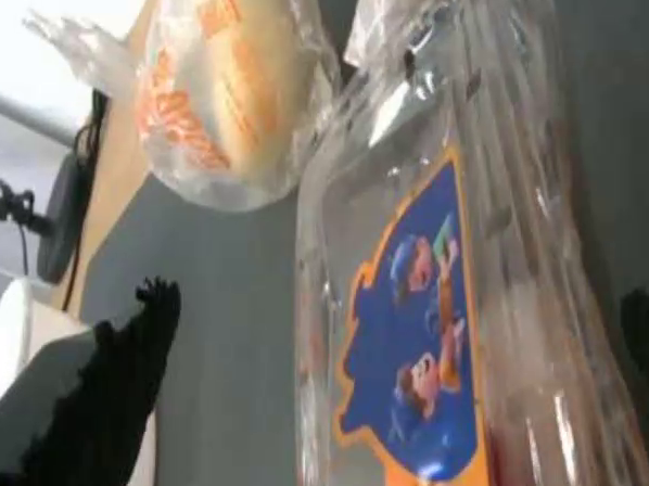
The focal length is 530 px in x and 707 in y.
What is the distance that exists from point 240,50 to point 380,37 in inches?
2.35

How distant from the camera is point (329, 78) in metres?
0.247

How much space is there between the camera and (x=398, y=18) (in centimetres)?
20.9

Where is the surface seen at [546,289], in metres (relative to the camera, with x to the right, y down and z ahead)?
(0.059, 0.009, 0.135)

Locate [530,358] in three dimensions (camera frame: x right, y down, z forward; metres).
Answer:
(0.053, 0.022, 0.130)

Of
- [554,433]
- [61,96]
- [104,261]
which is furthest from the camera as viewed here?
[61,96]

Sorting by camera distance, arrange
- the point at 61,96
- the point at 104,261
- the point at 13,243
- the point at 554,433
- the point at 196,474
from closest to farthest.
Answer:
1. the point at 554,433
2. the point at 196,474
3. the point at 104,261
4. the point at 61,96
5. the point at 13,243

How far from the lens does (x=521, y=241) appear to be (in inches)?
5.61

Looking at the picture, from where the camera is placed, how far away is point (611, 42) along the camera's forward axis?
6.03 inches

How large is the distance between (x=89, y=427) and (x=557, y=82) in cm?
14.8

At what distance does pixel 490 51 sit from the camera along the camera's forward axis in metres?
0.168

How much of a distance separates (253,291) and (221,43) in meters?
0.098

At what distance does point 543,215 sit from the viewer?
0.472 ft

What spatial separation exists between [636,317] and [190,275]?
0.969 feet

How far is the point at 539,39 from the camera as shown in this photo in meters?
0.171

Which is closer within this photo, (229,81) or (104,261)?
(229,81)

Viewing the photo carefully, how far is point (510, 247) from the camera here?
143mm

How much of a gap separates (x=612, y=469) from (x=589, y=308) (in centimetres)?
3.3

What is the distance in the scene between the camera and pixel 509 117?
158 millimetres

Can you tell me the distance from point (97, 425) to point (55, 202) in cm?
79.1

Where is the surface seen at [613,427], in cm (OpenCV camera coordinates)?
(7.1, 3.4, 12.2)

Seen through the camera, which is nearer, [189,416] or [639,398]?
[639,398]

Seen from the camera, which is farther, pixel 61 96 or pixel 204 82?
pixel 61 96
